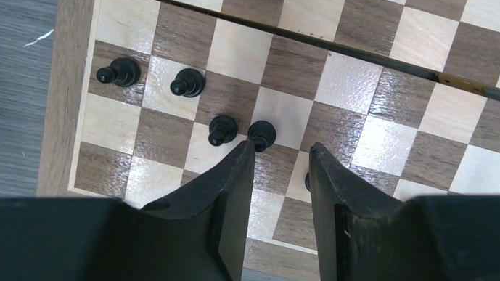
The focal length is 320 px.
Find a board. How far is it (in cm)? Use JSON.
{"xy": [427, 138], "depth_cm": 17.7}
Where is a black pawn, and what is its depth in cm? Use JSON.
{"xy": [119, 74], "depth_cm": 15.7}
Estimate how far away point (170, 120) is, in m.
0.176
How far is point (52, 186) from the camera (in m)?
0.185
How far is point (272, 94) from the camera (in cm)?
17.2
